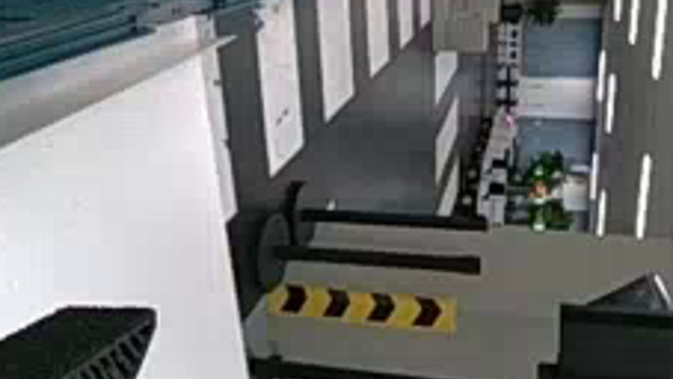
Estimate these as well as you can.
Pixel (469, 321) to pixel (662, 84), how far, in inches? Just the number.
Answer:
247.9
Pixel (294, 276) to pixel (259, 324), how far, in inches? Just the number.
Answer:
10.0
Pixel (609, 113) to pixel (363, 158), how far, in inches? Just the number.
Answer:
363.1
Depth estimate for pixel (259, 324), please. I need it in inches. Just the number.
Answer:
108.1
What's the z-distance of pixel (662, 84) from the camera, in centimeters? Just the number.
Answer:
749.6
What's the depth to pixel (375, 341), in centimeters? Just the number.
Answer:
273.7
